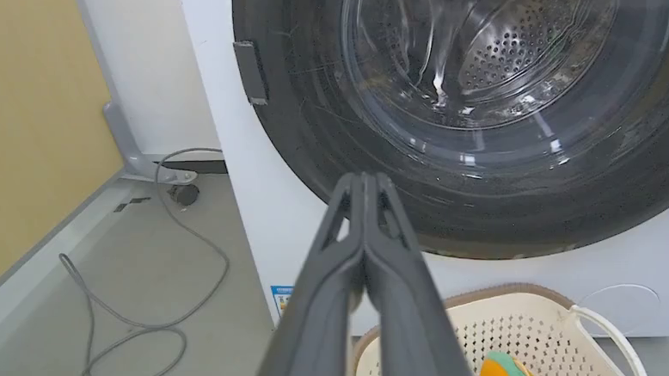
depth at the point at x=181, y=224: 1.056 m
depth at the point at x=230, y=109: 0.471 m
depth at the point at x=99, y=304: 0.875 m
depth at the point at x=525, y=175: 0.457 m
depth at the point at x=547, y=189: 0.444 m
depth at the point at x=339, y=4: 0.402 m
